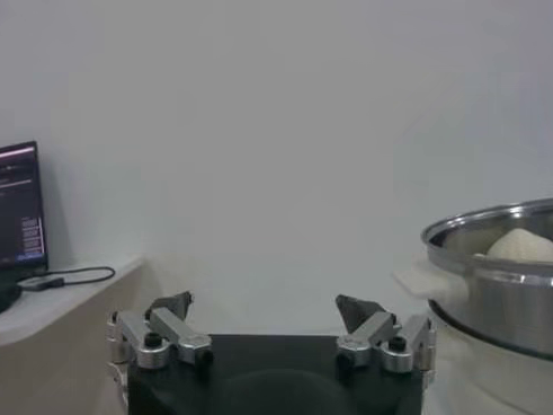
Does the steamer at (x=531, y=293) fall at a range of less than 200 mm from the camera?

no

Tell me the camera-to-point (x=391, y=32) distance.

653 mm

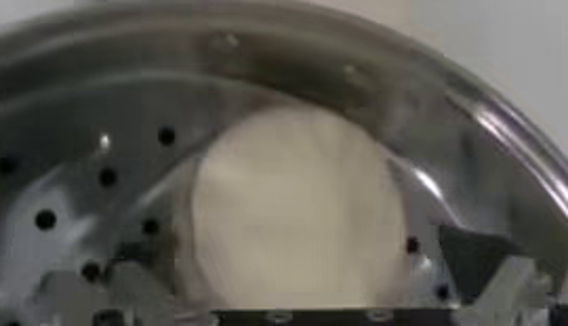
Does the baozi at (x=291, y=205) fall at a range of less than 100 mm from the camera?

no

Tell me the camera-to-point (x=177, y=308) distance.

168 mm

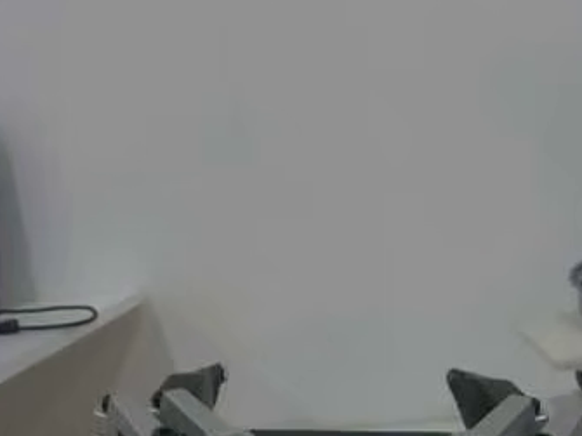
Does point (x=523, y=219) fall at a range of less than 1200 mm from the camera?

yes

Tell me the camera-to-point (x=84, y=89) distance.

742 mm

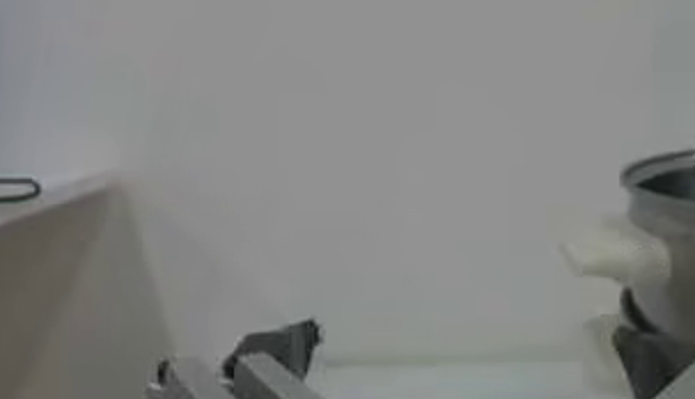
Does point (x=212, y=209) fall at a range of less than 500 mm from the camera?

no

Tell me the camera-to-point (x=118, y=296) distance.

798 mm

